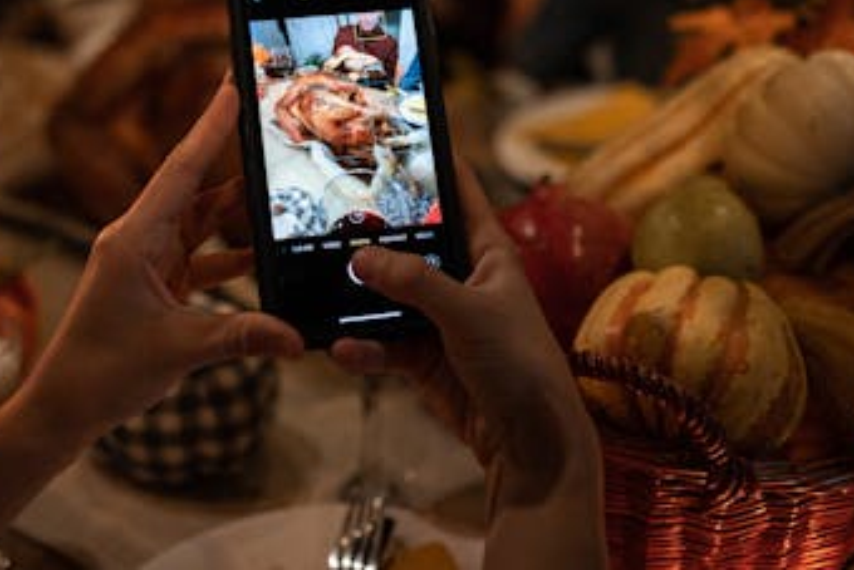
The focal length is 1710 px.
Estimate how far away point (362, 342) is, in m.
0.803
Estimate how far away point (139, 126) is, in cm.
125.8
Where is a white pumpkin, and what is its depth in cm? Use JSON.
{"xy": [815, 134], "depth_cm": 92.1}
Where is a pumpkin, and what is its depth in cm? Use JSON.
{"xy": [699, 352], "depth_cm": 83.6}
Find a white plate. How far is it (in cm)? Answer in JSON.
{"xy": [533, 119], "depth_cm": 137.5}
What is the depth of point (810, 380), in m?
0.866
